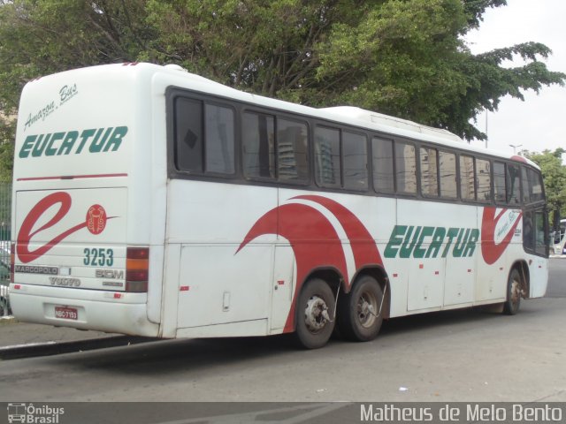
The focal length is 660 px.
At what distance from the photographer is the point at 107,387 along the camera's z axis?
7.25m

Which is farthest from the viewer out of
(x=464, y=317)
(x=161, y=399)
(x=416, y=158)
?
(x=464, y=317)

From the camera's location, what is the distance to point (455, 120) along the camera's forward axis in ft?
70.2

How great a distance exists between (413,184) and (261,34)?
4.63 m

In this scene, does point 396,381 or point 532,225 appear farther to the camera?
point 532,225

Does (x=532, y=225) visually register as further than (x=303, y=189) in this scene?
Yes

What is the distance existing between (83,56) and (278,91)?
4.52 metres

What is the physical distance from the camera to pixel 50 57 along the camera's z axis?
1494 cm

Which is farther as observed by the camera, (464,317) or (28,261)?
(464,317)

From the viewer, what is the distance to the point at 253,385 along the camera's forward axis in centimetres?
742

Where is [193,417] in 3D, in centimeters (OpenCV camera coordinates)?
(-83, 190, 606)

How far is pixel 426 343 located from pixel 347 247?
2.20 meters

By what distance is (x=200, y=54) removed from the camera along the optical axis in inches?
564

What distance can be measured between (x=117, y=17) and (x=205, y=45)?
9.31 ft

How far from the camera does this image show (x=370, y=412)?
6.37 metres

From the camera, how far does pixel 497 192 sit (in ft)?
46.4

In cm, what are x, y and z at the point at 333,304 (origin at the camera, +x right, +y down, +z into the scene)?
(77, 139, 992)

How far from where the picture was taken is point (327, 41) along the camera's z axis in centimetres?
1441

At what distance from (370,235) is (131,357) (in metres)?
4.15

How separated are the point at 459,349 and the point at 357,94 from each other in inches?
253

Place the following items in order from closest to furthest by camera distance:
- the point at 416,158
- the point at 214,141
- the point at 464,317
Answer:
1. the point at 214,141
2. the point at 416,158
3. the point at 464,317

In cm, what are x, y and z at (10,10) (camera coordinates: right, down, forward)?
(-584, -432, 1407)

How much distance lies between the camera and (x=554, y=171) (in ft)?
182
